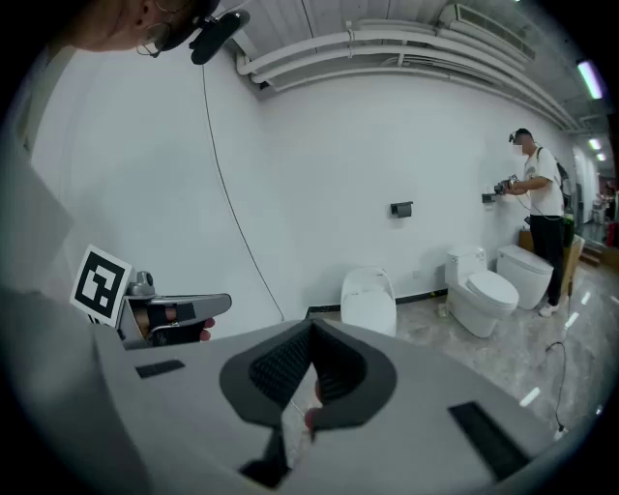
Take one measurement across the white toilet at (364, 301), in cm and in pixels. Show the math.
Actual size ~ 40.9 cm
Endpoints: (340, 301), (395, 301)
Size in pixels = 395 - 340 = 55 px
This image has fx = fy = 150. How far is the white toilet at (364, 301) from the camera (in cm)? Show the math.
Depth = focal length * actual size / size in pixels = 150 * 40.9 / 55 = 111.5 cm
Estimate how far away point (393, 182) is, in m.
1.170
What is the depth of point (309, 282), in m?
1.608
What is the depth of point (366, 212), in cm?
129.5
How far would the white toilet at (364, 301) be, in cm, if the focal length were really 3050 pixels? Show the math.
Depth = focal length * actual size / size in pixels = 3050 * 40.9 / 55 = 2268.1 cm
